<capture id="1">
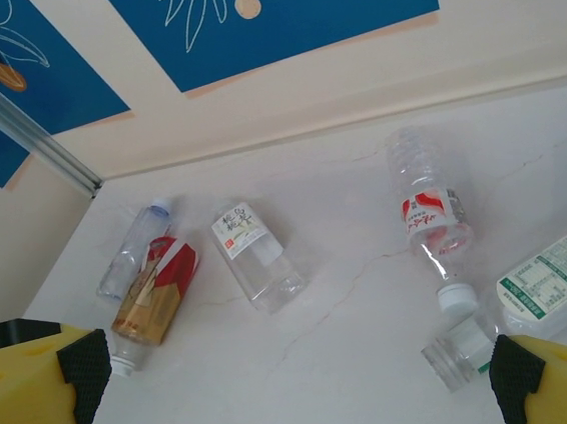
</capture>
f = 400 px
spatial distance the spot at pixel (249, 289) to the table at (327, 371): 12.2 centimeters.
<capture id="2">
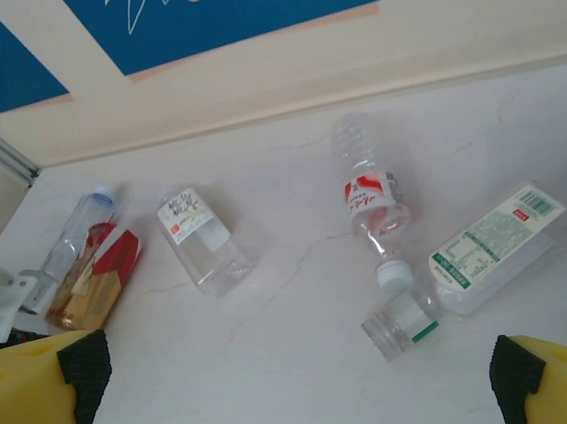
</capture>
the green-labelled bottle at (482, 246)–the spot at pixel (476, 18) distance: 32.9 centimeters.
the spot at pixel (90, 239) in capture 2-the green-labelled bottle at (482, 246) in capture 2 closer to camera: The green-labelled bottle at (482, 246) in capture 2.
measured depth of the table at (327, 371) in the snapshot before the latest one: 39.9 centimeters.
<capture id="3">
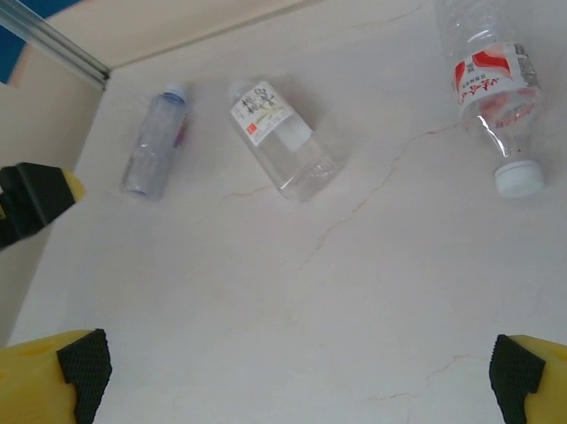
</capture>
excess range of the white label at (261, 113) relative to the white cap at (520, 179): 16.6 centimeters.
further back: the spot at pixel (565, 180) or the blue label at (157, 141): The blue label at (157, 141).
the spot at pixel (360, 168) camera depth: 41.4 centimeters.
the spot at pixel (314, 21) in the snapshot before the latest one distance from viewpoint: 52.2 centimeters.
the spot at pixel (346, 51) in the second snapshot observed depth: 55.0 centimeters.
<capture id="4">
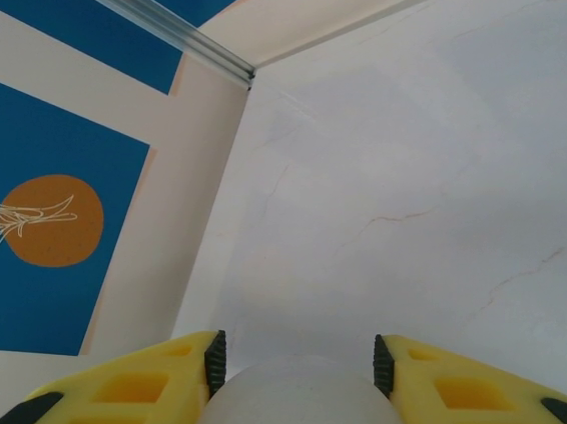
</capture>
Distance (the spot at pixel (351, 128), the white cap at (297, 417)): 48.9 centimeters.
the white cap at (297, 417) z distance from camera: 6.7 centimeters.
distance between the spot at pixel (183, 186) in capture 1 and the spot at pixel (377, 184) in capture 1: 37.3 centimeters.
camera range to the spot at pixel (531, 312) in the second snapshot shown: 33.7 centimeters.
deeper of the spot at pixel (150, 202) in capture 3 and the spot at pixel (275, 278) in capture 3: The spot at pixel (150, 202) in capture 3.
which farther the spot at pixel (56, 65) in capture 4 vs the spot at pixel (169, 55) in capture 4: The spot at pixel (169, 55) in capture 4.
